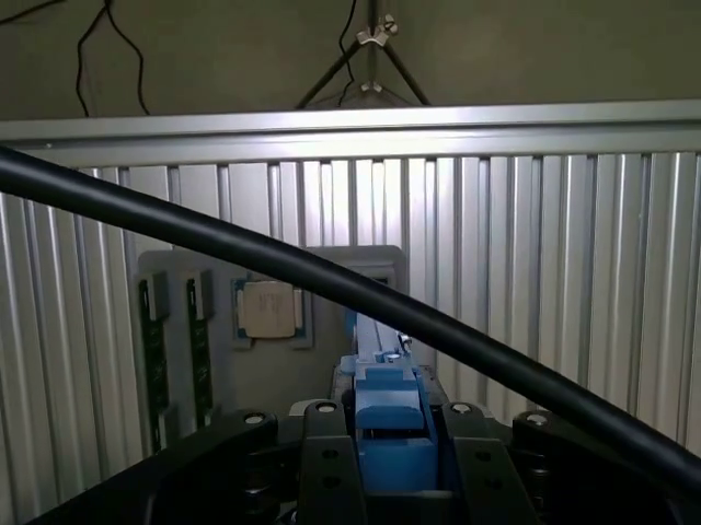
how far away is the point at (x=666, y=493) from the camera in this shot Approximately 7.6 centimeters
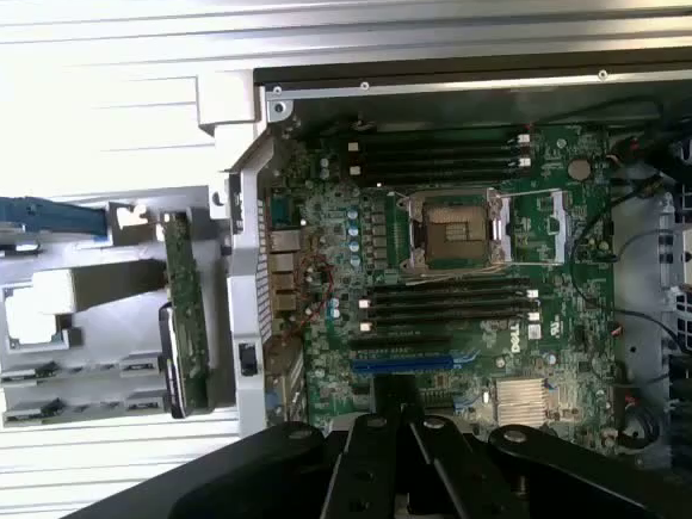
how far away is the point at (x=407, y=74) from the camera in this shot Approximately 26.8 centimeters
